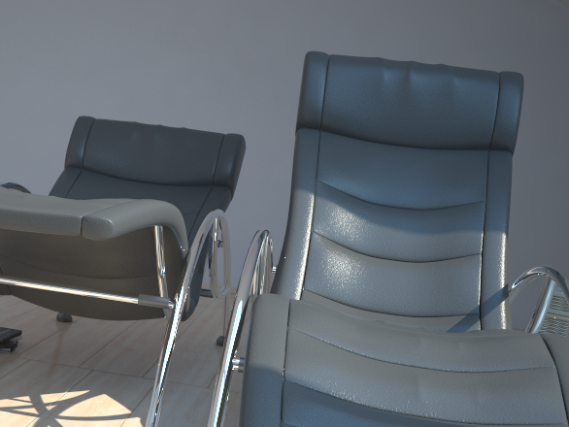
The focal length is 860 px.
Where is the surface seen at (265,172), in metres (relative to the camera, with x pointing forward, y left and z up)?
(5.40, 0.12, 0.26)

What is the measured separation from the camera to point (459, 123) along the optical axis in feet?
9.66

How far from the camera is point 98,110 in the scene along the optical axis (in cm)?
544

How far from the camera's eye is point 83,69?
543 centimetres

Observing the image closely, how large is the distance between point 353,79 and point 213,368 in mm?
1286

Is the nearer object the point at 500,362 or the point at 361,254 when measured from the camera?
the point at 500,362

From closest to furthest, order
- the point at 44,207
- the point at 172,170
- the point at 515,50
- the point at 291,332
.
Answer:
the point at 291,332 → the point at 44,207 → the point at 172,170 → the point at 515,50

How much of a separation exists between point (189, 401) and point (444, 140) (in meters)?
1.23

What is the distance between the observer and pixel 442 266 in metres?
2.68

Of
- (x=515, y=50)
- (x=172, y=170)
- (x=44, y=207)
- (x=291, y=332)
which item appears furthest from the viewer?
(x=515, y=50)

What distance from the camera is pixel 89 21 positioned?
5.41m

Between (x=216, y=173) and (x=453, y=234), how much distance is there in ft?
3.82

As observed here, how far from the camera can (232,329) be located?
6.06 feet

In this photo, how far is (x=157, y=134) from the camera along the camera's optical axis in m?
3.64

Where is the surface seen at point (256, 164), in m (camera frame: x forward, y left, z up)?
(5.40, 0.17, 0.30)

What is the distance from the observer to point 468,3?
529 centimetres

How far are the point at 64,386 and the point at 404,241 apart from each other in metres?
1.25

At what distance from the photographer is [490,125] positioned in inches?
115

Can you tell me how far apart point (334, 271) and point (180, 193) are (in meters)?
1.06

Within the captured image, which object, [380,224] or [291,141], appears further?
[291,141]

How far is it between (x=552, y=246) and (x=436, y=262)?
113 inches

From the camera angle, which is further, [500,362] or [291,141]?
[291,141]

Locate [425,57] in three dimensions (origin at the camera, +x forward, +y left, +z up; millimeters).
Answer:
(5317, -835, 926)
